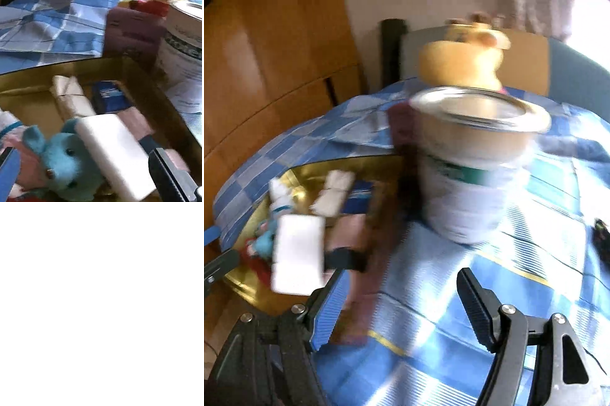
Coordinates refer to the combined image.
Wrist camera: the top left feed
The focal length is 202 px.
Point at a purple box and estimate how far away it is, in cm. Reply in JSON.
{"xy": [131, 36], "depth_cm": 34.2}
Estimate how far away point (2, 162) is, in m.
0.091
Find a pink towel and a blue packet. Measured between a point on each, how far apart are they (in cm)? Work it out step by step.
Pink towel: pixel (138, 125), depth ~ 24.3 cm
Blue packet: pixel (110, 95), depth ~ 30.0 cm
Difference across the image ~ 4.6 cm
Depth difference = 30.0 - 24.3 = 5.7 cm
Distance = sqrt(difference across the image**2 + depth difference**2) = sqrt(4.6**2 + 5.7**2) = 7.3 cm
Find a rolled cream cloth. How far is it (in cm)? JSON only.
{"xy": [72, 95], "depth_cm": 30.1}
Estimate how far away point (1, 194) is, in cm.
8.2
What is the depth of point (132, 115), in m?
0.256
